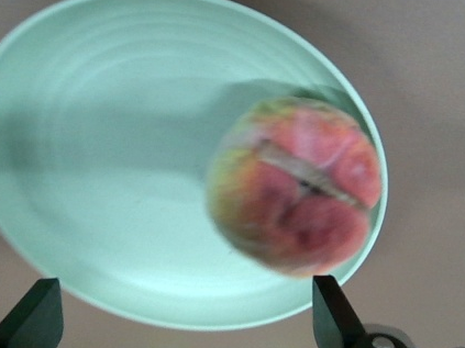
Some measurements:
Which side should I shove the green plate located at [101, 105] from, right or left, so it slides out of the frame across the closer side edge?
right

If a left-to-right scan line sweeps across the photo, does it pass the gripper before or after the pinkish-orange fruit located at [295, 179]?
before

